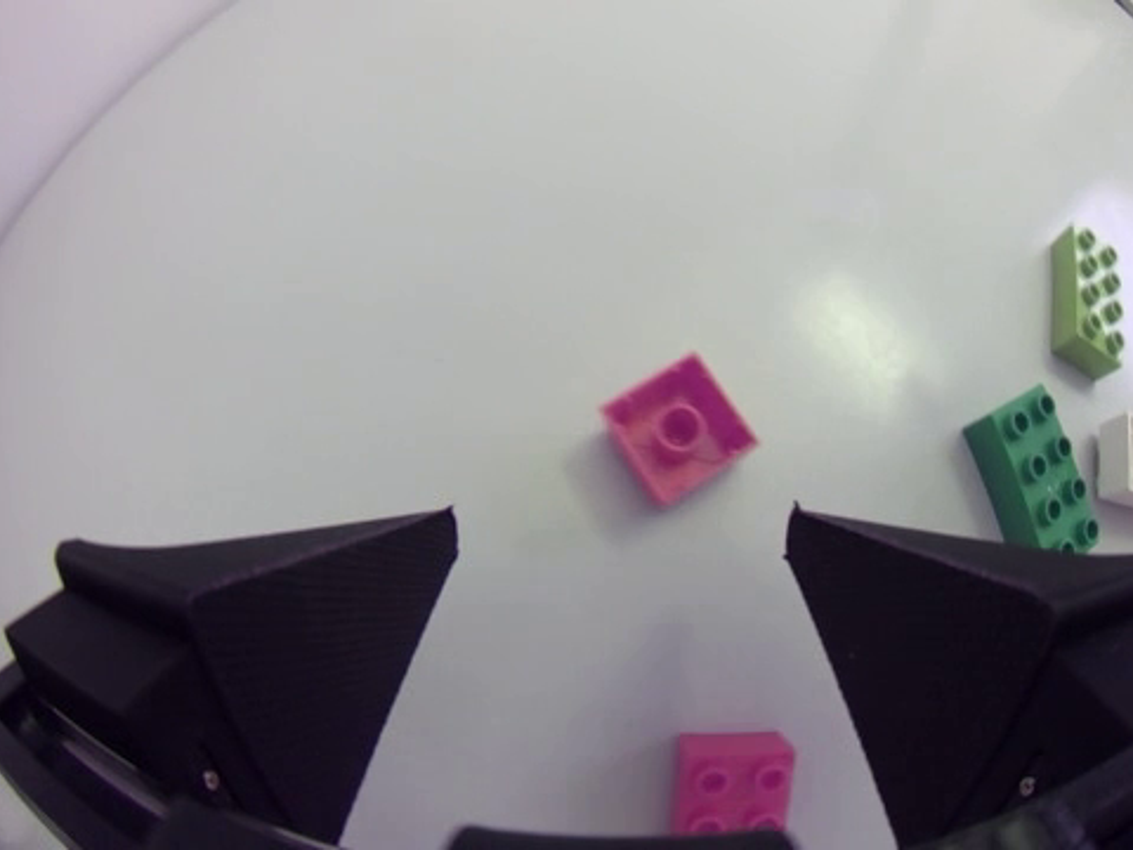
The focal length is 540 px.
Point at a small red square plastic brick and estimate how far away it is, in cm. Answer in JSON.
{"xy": [680, 435], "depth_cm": 14.7}
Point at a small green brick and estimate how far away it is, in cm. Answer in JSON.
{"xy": [1016, 440], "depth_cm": 13.8}
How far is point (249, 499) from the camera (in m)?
0.16
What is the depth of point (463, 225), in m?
0.19
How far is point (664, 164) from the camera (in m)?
0.20
